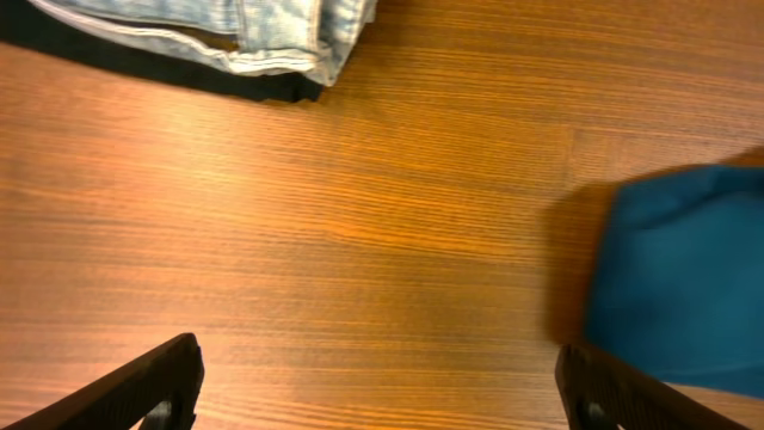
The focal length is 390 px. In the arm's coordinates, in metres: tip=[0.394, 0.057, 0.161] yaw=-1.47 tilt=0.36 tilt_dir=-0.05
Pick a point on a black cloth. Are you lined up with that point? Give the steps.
Black cloth: at (32, 30)
Spot straight below the gripper: (366, 240)
Offset right in the image ≈ -0.199 m
Offset up in the image ≈ 0.128 m
Image right, in the arm's axes = (cos(yaw), sin(yaw)) = (cos(-1.47), sin(-1.47)) = (0.101, -0.995)
Image up, in the arm's axes = (-sin(yaw), cos(yaw)) = (0.995, 0.101)
Move = offset right * image right + offset up * image up = -0.199 * (0.101, -0.995) + 0.128 * (0.995, 0.101) = (0.107, 0.211) m
Goal = tip + move = (0.394, 0.057) + (0.107, 0.211) = (0.501, 0.268) m
Length of the move = sqrt(0.107^2 + 0.211^2) = 0.237 m
Lined up (within 0.02 m)? 0.237 >= 0.02, so no
